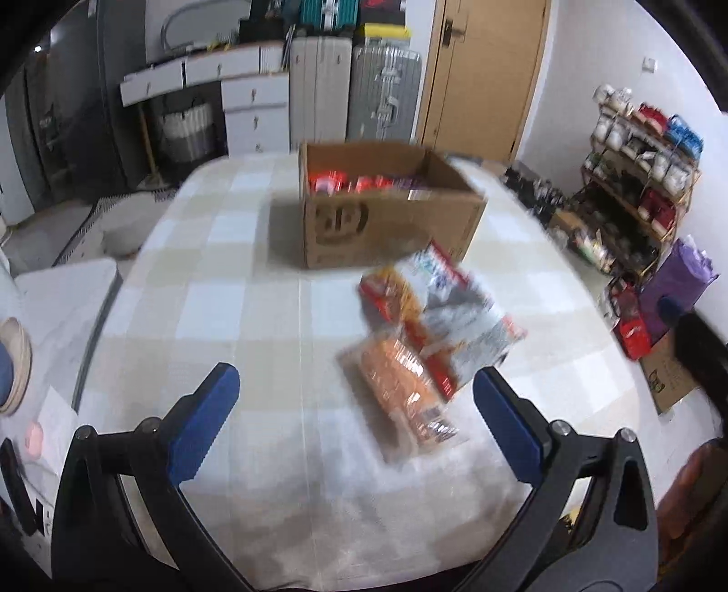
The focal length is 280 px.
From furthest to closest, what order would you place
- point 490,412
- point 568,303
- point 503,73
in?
point 503,73, point 568,303, point 490,412

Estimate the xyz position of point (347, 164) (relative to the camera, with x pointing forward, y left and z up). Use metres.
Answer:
(0.378, 0.011, 0.175)

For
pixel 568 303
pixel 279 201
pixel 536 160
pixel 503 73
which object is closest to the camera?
pixel 568 303

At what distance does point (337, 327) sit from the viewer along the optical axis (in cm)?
27.9

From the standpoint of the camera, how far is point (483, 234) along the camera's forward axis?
411 millimetres

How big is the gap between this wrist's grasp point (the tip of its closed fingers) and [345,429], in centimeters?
11.5

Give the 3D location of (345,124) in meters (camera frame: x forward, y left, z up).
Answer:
(1.299, 0.052, 0.851)

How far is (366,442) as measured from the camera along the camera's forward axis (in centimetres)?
20.5

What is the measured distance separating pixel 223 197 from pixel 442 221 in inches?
14.15

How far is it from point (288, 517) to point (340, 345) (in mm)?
165

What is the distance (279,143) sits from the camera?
4.355 feet

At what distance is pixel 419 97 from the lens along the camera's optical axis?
1635 mm

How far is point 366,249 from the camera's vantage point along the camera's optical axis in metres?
0.312

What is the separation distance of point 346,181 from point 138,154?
159.8 centimetres

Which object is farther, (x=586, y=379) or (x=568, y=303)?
(x=568, y=303)

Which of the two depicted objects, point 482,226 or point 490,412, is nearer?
point 490,412

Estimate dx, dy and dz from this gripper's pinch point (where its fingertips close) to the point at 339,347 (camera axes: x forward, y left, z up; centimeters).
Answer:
(13.4, 1.5, -2.2)

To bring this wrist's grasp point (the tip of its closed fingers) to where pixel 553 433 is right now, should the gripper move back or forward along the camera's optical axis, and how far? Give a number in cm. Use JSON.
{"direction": "back", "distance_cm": 7.1}

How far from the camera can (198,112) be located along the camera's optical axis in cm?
109.3

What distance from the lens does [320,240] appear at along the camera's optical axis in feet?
0.960

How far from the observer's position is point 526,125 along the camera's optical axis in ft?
5.976

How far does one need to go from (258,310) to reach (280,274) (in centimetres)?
5.5

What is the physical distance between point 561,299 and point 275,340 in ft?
1.273

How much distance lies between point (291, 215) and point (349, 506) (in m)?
0.369

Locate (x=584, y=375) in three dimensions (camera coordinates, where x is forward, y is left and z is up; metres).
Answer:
(0.251, -0.285, -0.110)

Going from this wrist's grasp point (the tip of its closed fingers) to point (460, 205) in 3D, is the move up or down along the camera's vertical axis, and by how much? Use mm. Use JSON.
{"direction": "up", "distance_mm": 123}

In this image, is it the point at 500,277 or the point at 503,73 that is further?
the point at 503,73
